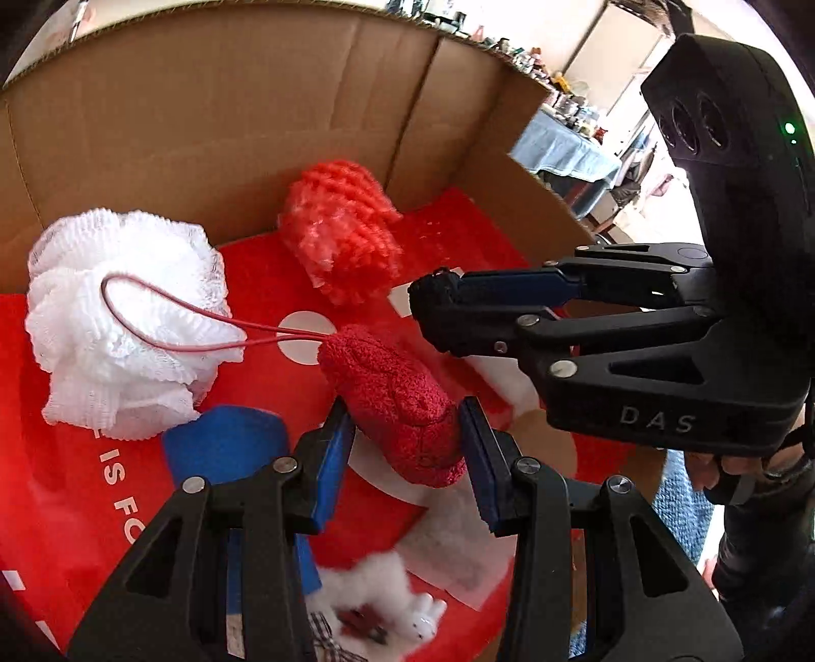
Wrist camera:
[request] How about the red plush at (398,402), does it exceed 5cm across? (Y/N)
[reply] N
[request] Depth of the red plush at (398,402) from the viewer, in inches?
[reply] approximately 4.0in
